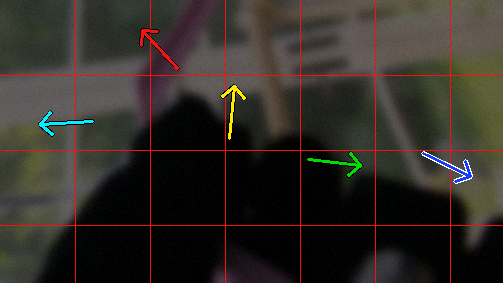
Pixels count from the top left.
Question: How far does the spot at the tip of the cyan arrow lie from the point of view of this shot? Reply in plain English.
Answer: 557 mm, roughly.

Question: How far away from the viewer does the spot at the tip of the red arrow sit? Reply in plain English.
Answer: Close to 645 mm.

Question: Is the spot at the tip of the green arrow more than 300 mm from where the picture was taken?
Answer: Yes.

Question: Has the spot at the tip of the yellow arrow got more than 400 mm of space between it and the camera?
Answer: Yes.

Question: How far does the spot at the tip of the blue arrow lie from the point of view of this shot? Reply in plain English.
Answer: Its depth is about 564 mm.

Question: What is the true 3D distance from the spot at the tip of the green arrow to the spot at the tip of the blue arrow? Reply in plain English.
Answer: That's roughly 125 mm.

